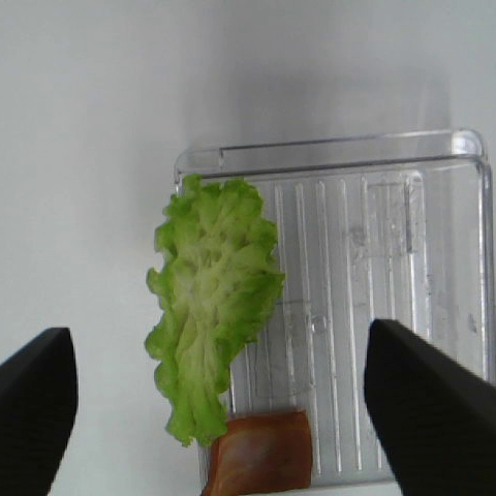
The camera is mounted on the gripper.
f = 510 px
is it lined up with the lettuce at [217, 284] within 2 cm or not -> no
tcp to the lettuce at [217, 284] along the approach axis, how far
Use a full sentence. -> Only counting the approach direction, the lettuce at [217, 284] is forward of the fingertip plane by 11.0 cm.
